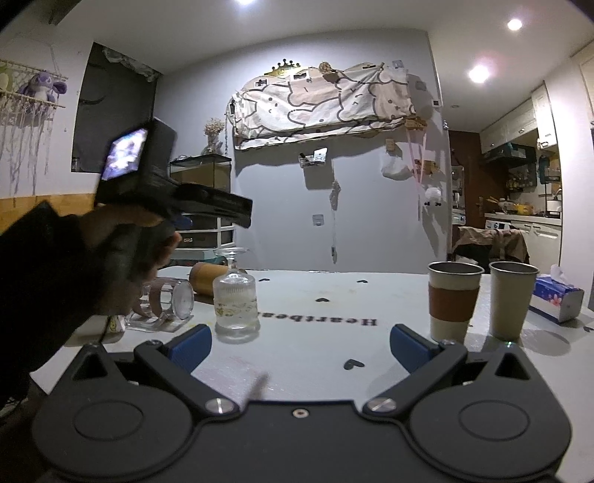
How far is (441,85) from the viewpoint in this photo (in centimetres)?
173.2

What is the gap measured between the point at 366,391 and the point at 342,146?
125.3 centimetres

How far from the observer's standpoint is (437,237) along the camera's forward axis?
49.27 inches

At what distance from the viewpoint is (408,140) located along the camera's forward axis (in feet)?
3.904

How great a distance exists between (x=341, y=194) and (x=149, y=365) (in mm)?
1338

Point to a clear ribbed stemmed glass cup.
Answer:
[235, 302]

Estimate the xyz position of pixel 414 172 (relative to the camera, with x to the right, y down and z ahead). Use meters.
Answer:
(0.539, -0.413, 1.219)

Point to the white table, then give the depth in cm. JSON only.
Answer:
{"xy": [315, 346], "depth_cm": 36.4}

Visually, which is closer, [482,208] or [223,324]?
[223,324]

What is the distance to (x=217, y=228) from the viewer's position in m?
1.310

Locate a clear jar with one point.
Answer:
(166, 301)

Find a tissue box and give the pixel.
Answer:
(557, 301)

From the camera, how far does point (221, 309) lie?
0.423 metres

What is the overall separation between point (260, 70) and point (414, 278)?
1397 millimetres

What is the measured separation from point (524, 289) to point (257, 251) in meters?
1.340

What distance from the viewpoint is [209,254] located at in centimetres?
126.6

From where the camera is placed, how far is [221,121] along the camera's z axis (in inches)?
56.05

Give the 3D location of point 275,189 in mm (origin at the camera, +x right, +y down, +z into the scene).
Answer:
(-148, -362, 1421)

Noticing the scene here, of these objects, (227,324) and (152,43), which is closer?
(227,324)

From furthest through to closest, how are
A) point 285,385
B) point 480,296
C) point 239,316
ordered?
point 480,296
point 239,316
point 285,385

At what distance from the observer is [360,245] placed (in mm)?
1361
